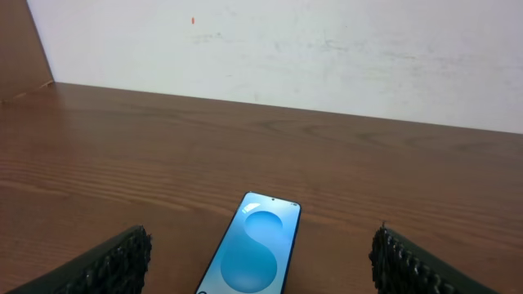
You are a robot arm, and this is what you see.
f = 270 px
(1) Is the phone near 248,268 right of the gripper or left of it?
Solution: Left.
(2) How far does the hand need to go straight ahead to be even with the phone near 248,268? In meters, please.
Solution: 0.110 meters.
